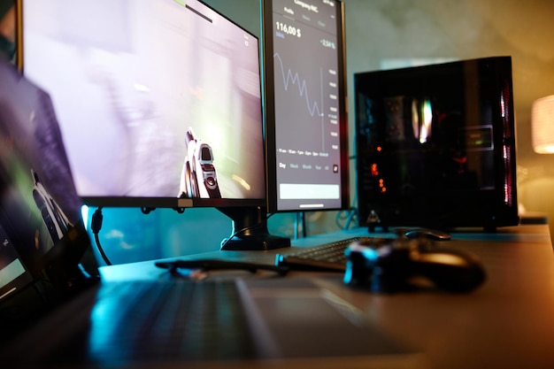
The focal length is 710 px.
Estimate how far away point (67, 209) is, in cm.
89.9
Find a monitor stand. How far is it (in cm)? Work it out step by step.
Pixel: (250, 230)
Endpoints: (218, 209), (289, 246)
Size in the image = √((289 - 218)² + (246 - 209)²) = 80 px
Physical size ≈ 14.7 cm
Distance from the camera = focal length · physical size / size in the image = 710 · 14.7 / 80 = 130.5 cm
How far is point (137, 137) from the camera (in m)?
1.018
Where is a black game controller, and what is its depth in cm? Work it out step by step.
Pixel: (411, 266)
Endpoints: (347, 265), (483, 270)
Size in the image = √((483 - 347)² + (270 - 265)²) = 136 px
Physical size ≈ 14.6 cm
Distance from the camera = focal length · physical size / size in the image = 710 · 14.6 / 136 = 76.2 cm
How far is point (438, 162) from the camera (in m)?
1.572
